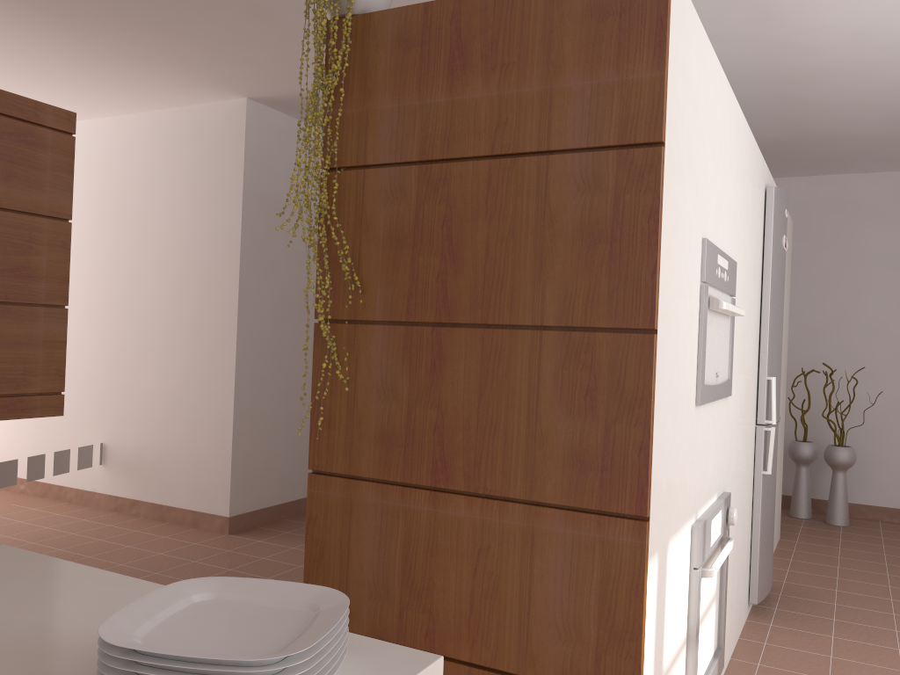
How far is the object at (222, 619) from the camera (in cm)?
81.5
